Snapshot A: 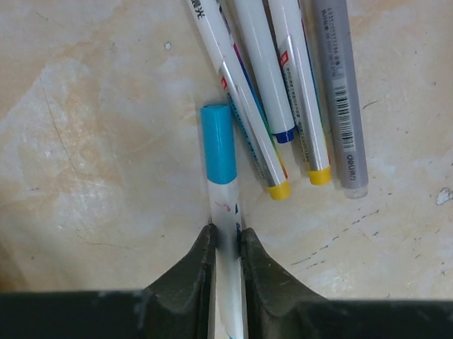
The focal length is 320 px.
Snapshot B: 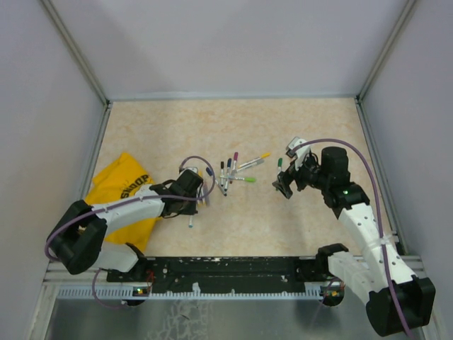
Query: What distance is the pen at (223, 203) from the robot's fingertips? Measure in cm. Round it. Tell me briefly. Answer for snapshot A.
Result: The pen at (223, 203) is 2 cm away.
